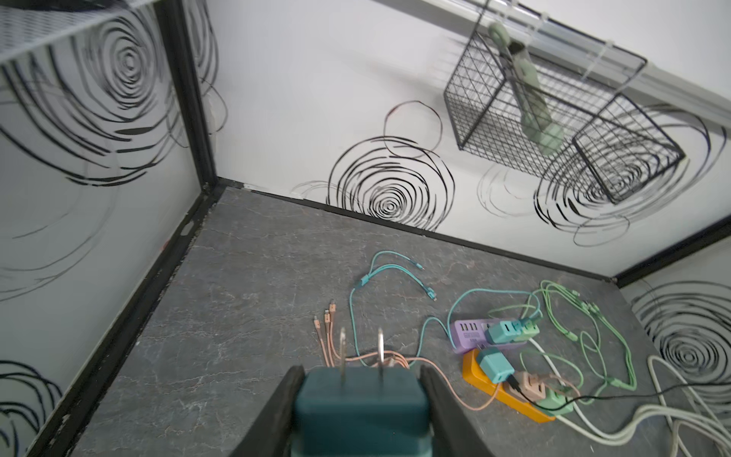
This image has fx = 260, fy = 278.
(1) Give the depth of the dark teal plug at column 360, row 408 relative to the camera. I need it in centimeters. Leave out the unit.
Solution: 7.2
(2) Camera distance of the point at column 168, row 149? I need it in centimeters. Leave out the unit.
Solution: 45.8
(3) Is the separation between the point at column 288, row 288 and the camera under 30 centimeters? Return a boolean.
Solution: false
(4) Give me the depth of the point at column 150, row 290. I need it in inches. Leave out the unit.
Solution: 16.9
